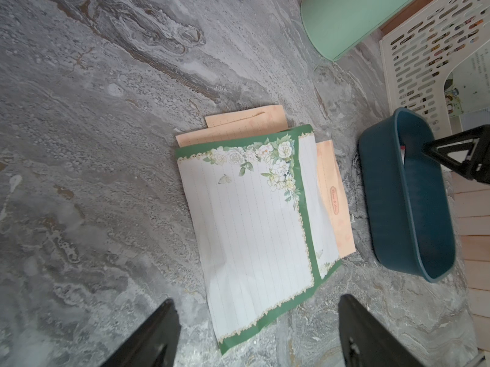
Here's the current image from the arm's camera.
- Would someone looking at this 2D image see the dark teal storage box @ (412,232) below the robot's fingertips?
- no
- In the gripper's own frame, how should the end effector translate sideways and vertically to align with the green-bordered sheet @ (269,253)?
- 1.0 centimetres to the right, 5.6 centimetres down
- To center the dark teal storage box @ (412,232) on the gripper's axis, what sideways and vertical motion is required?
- 20.2 centimetres to the right, 8.3 centimetres down
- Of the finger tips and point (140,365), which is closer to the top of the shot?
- the finger tips
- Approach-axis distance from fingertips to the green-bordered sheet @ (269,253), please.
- 9.0 centimetres
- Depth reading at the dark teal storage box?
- 27.0 centimetres
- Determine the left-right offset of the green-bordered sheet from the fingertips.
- 1.0 centimetres to the right
